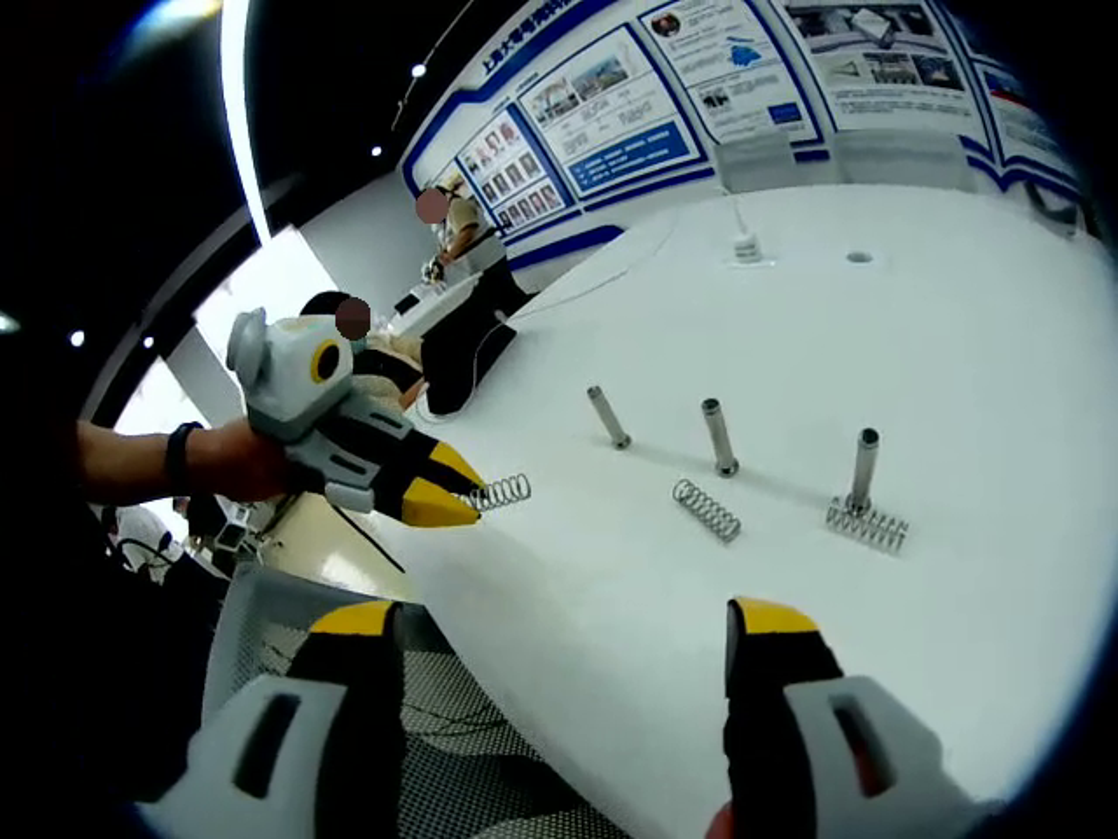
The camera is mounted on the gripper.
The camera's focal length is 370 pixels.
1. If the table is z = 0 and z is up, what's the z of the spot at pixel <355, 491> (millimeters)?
128
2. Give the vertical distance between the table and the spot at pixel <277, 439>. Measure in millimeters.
182
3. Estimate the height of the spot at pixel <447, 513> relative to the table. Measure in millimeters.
83
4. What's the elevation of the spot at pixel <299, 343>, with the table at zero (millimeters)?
214
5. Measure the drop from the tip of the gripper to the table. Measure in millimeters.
84
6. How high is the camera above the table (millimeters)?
198
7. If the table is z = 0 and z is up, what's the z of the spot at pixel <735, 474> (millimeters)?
0
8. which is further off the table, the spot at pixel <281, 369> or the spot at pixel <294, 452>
spot at pixel <281, 369>
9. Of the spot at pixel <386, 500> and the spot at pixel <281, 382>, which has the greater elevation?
spot at pixel <281, 382>
